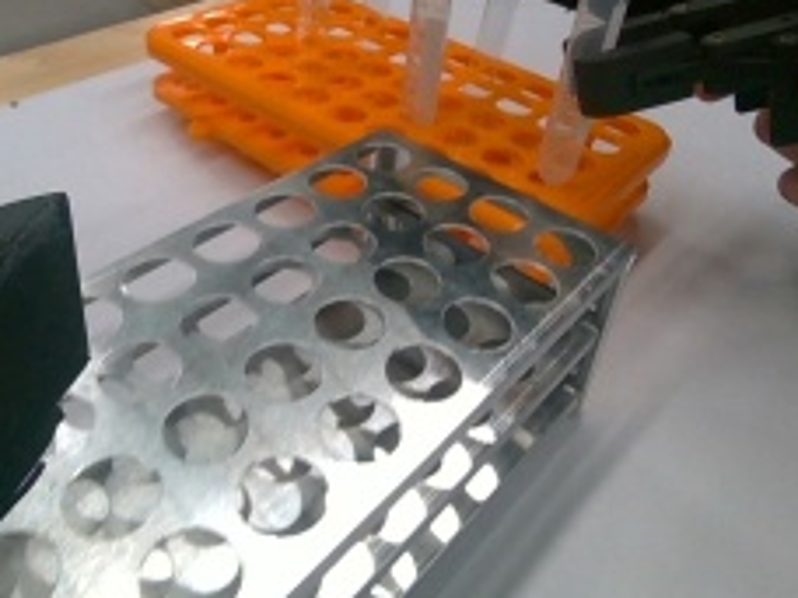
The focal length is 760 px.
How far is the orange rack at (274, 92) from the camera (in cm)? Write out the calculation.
Physical size ≈ 25.3 cm
Edge pixels: (152, 55), (668, 152)
Apparent size = √((668 - 152)² + (152 - 55)²) = 525 px
Distance = focal length · physical size / apparent size = 760 · 25.3 / 525 = 36.6 cm
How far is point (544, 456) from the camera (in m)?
0.26
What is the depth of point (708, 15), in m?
0.28
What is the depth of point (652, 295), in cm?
32.7
